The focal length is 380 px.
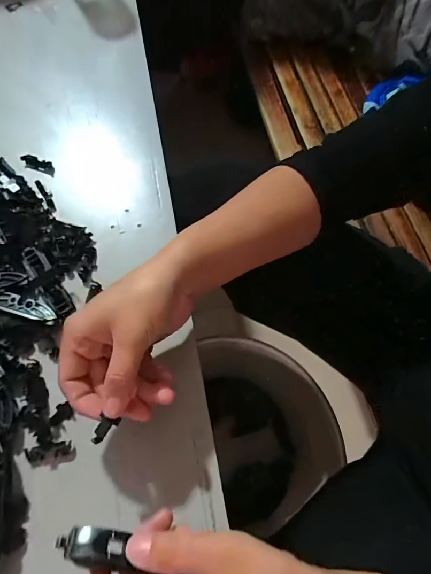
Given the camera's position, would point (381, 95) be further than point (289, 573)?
Yes

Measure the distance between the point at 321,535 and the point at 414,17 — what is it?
3.123 feet

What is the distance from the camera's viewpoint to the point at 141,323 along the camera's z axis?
0.254 metres

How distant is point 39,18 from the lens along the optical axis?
20.61 inches

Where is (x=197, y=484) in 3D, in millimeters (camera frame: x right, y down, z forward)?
(-14, 154, 300)

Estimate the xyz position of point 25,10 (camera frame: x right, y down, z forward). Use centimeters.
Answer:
(-27.4, -39.8, 52.6)

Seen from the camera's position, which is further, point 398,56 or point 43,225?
point 398,56

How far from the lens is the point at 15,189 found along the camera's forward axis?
1.267ft

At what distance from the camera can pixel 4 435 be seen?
11.86 inches

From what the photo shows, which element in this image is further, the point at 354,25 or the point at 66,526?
the point at 354,25

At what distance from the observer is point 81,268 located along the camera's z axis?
36.0 cm

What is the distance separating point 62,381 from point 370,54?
0.900m

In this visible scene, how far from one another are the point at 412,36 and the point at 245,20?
0.360 meters

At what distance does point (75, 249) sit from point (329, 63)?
2.452ft

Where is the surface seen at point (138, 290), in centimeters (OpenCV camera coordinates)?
(-5.3, 0.2, 26.0)

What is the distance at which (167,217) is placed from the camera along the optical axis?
1.286 ft

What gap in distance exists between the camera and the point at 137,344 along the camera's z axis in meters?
0.252

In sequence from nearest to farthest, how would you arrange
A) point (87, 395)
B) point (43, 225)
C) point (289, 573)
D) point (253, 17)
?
point (289, 573)
point (87, 395)
point (43, 225)
point (253, 17)

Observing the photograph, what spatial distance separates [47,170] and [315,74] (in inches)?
26.02

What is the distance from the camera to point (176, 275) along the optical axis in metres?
0.268

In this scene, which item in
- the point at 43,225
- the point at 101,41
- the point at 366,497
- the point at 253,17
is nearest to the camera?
the point at 43,225

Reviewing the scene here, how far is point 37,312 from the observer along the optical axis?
1.090 feet

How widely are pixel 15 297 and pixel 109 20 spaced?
437mm
